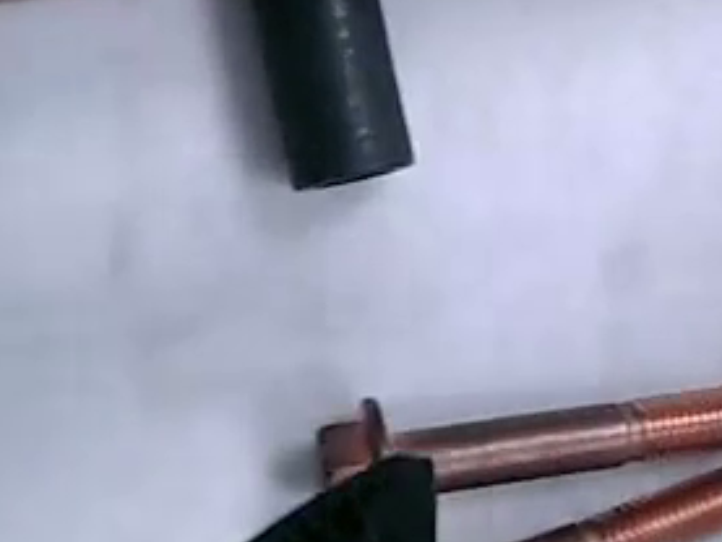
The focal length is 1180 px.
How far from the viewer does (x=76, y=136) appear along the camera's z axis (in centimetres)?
16.9

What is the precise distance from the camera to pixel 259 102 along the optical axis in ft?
0.558

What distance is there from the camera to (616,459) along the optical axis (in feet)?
0.558

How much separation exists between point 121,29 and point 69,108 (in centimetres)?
1.3

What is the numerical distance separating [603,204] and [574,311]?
0.054ft

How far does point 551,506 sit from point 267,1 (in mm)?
83

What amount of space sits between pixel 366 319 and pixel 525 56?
0.147 ft

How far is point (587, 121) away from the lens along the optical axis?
0.567 ft

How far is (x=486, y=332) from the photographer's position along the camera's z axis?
0.566 feet

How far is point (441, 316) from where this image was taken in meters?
0.172

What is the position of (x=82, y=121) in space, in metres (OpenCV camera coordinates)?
(-0.038, -0.021, 0.169)

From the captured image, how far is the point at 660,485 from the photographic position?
176 millimetres

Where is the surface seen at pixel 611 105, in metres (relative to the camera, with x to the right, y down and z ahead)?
(0.037, -0.025, 0.173)

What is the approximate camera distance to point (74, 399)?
16.9 cm
